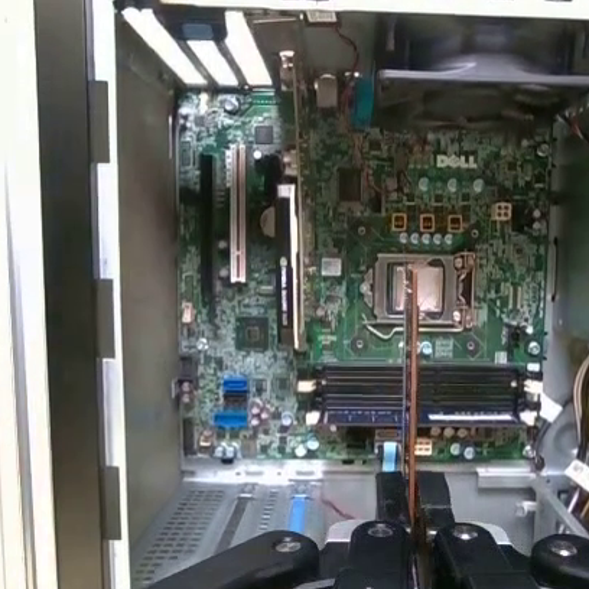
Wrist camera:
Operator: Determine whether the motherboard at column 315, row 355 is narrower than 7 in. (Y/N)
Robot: N
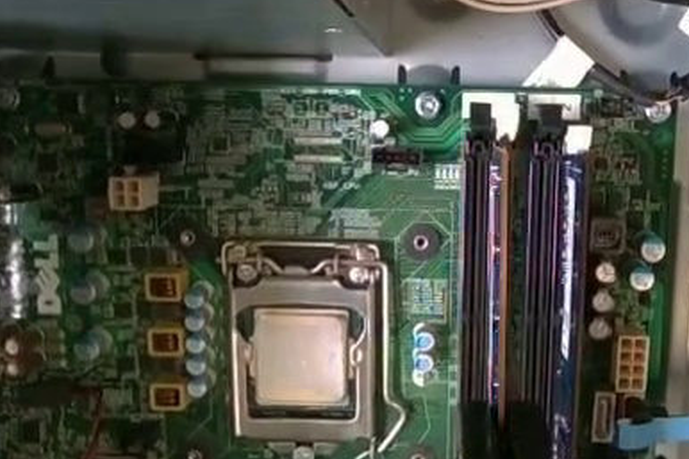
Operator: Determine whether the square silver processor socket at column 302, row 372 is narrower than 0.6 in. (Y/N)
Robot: N
